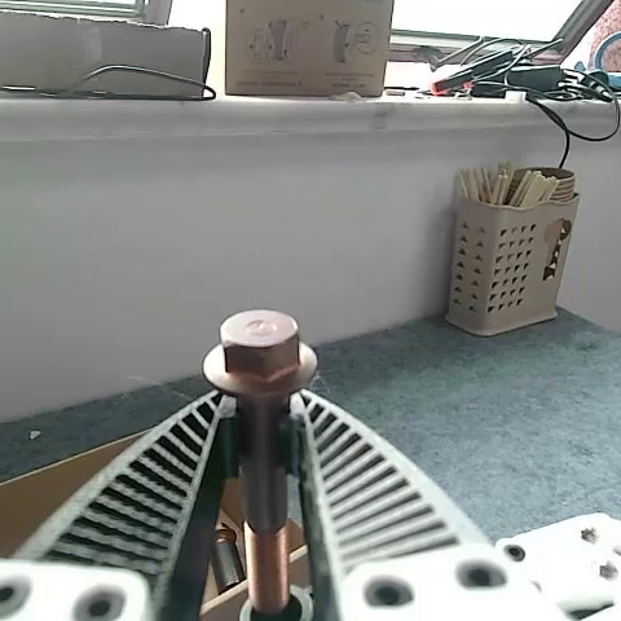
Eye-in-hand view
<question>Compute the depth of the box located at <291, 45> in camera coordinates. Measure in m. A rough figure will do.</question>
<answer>0.57 m</answer>
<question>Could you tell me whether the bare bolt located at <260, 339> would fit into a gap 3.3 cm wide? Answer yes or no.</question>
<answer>yes</answer>
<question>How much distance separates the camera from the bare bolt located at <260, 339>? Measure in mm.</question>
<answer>113 mm</answer>
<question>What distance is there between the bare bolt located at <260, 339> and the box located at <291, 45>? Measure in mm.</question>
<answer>523 mm</answer>
